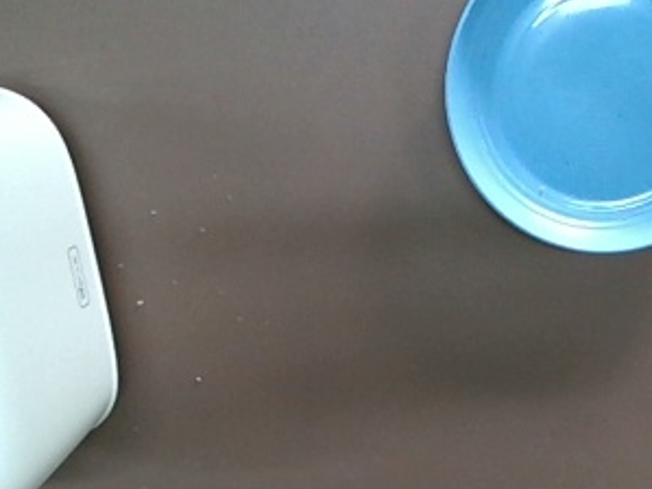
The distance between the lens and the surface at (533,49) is 507 mm.
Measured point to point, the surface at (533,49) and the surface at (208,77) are 199 mm apart.
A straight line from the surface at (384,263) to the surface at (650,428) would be 222 mm long.
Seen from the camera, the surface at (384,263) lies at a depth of 556 mm.
